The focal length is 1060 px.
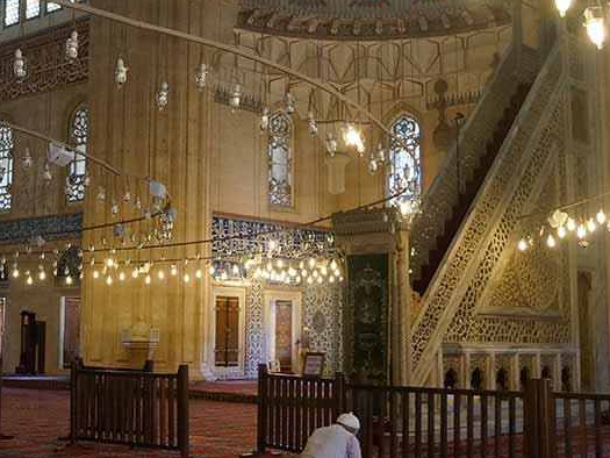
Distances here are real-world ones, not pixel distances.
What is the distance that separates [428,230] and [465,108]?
9853mm

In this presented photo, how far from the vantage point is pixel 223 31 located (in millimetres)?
14651

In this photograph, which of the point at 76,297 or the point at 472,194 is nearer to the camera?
the point at 472,194

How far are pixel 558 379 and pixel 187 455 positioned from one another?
4.16 meters

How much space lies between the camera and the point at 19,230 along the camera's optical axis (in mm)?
19424

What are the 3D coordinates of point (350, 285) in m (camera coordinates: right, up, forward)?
(0.33, -0.42, 7.96)

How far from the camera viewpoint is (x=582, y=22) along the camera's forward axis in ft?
35.0

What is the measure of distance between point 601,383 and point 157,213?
559cm

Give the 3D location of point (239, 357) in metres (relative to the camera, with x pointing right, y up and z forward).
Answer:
(-1.10, -2.15, 17.90)

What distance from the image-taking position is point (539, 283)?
9.61 metres

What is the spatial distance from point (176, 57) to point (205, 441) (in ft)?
23.1

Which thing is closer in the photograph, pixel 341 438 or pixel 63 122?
pixel 341 438

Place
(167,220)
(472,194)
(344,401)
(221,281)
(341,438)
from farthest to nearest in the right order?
(221,281) > (167,220) > (472,194) > (344,401) > (341,438)

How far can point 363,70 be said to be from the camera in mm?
19418

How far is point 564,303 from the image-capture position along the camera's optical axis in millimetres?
10029

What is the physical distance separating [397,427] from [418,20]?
1255 centimetres

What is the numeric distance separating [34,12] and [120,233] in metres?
8.81

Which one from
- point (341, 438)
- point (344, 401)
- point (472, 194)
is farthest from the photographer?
point (472, 194)

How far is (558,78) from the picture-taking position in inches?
407

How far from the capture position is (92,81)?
14.4 metres

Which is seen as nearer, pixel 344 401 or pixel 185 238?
pixel 344 401

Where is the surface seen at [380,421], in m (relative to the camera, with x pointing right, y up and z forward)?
(0.44, -1.12, 6.33)

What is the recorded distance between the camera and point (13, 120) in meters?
20.0
